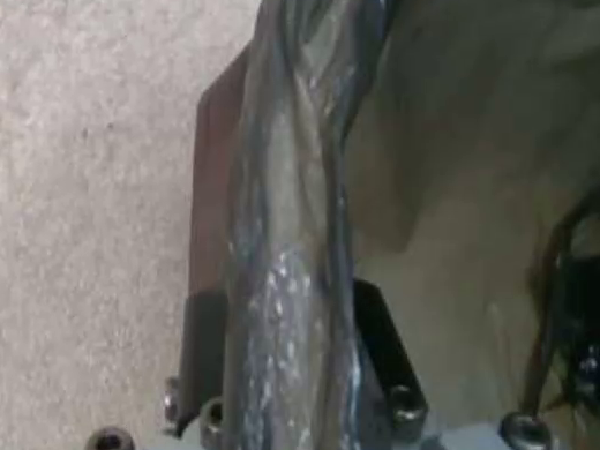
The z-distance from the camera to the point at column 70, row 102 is 331 mm.
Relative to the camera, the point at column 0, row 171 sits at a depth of 306 mm.
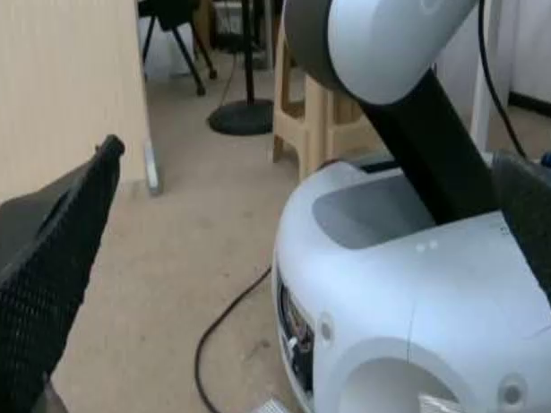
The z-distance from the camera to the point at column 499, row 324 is 469 mm.
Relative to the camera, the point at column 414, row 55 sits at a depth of 470 mm.
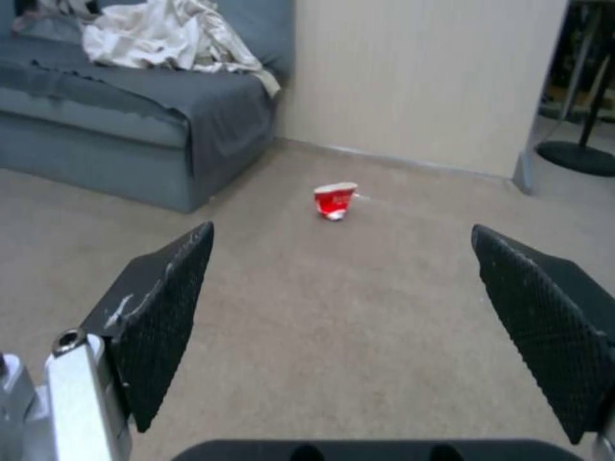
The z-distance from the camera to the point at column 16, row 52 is 1035 mm.
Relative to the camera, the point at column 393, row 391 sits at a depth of 560 mm.
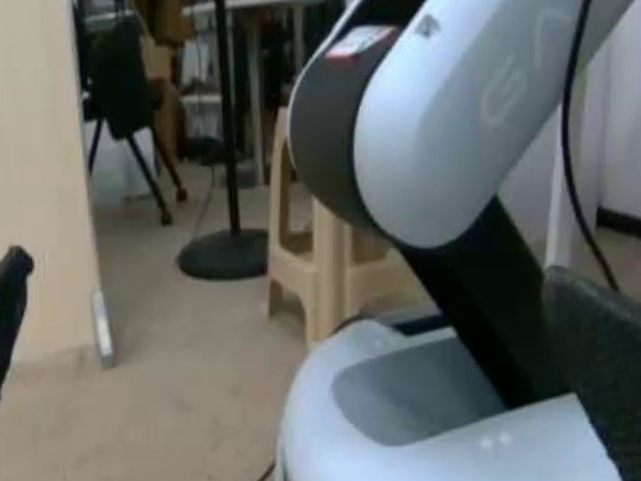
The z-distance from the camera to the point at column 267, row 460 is 1019 mm.
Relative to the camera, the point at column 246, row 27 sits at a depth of 2926 mm.
